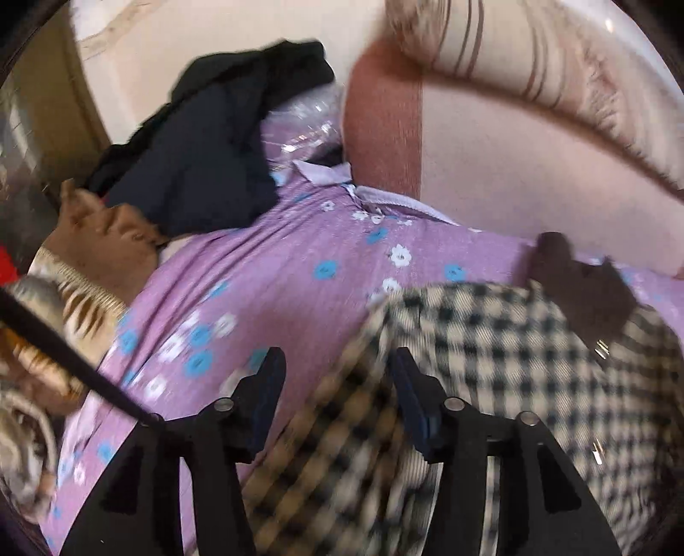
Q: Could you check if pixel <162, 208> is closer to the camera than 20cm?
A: no
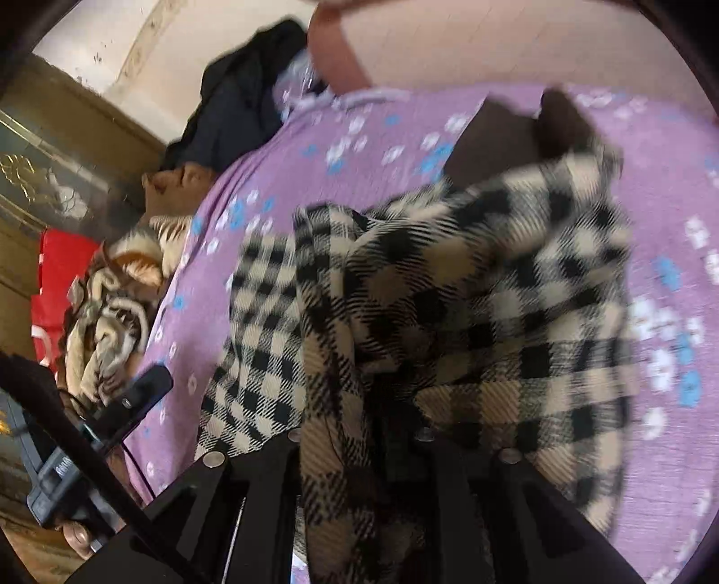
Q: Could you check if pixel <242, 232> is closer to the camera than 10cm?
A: no
